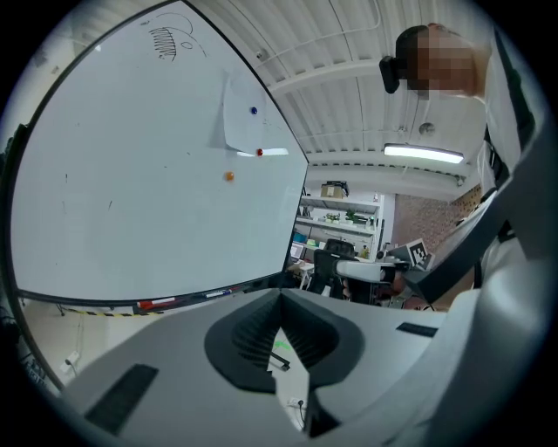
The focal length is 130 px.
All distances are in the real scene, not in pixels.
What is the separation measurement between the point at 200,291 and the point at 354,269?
1.553 feet

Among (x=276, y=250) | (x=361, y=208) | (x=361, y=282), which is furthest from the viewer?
(x=361, y=208)

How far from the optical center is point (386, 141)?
1.589 meters

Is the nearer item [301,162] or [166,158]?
[166,158]

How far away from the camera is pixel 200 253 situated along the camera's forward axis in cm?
38.3

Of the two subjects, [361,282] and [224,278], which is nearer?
[361,282]

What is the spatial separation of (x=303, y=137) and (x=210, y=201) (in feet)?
8.002

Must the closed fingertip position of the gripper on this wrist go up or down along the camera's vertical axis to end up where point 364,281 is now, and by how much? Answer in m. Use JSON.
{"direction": "down", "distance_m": 0.047}

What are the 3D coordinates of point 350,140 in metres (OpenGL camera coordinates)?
(1.251, 1.442, -1.914)

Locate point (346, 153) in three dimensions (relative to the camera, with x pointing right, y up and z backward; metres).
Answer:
(1.340, 1.365, -2.247)

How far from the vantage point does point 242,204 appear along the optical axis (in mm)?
509

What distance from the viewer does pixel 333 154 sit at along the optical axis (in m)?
2.392

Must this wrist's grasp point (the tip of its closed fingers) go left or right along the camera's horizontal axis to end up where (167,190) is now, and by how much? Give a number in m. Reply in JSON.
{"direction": "left", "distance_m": 0.287}

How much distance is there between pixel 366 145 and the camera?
186.8cm

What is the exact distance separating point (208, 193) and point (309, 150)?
2.759 meters

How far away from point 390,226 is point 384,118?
444.8 centimetres

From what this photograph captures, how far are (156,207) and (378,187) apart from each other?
317.4cm

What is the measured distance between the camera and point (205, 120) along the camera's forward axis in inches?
11.81

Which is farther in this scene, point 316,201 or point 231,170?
point 316,201

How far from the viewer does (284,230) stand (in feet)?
2.866

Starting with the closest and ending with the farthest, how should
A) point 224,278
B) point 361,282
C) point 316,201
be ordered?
point 361,282 → point 224,278 → point 316,201

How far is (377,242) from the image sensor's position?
161.5cm

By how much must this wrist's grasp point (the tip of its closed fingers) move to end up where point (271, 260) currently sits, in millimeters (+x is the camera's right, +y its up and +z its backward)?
(-51, -183, -684)

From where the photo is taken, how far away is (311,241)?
2.281 meters

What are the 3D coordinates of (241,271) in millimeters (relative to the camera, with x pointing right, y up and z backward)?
(-167, -223, -569)

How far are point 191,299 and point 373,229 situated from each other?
7.850ft

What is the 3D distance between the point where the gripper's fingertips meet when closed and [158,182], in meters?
0.360
